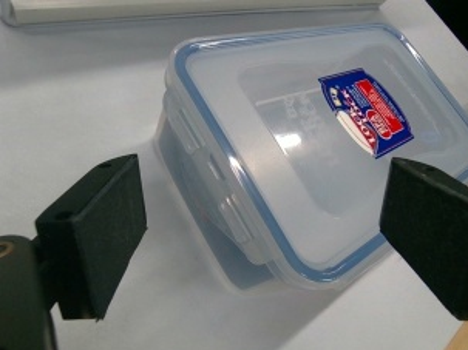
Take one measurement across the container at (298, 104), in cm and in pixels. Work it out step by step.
Actual size: about 12.5 cm
Opposite edges: (221, 37), (389, 249)
Size in pixels = sqrt((389 - 221)^2 + (249 - 37)^2) = 270 px
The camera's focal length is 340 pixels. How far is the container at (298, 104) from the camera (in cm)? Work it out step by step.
Depth = focal length * actual size / size in pixels = 340 * 12.5 / 270 = 15.7 cm
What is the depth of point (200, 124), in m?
0.138
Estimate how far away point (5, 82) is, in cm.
17.6
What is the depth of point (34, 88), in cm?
18.2
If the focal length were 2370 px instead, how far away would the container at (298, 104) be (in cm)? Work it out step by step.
Depth = focal length * actual size / size in pixels = 2370 * 12.5 / 270 = 109.7 cm
